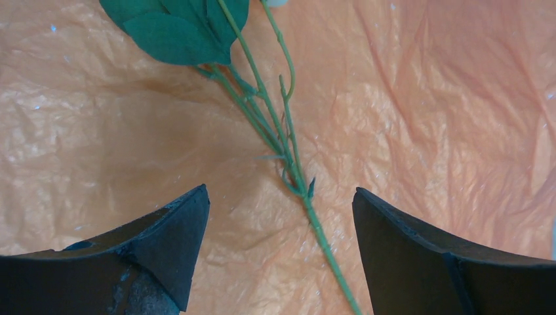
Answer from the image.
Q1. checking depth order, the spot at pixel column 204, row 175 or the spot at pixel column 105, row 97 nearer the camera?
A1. spot at pixel column 105, row 97

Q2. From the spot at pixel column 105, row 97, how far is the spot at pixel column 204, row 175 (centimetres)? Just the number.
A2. 6.6

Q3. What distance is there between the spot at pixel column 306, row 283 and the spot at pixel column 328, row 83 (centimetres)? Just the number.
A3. 15.2

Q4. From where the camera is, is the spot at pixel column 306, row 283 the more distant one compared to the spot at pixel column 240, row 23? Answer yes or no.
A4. yes

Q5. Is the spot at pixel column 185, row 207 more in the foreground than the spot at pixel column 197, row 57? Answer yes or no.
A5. yes

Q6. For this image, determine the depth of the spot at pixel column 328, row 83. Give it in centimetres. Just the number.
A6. 20.5

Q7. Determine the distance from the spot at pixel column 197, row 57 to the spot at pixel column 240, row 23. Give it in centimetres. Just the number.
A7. 2.9

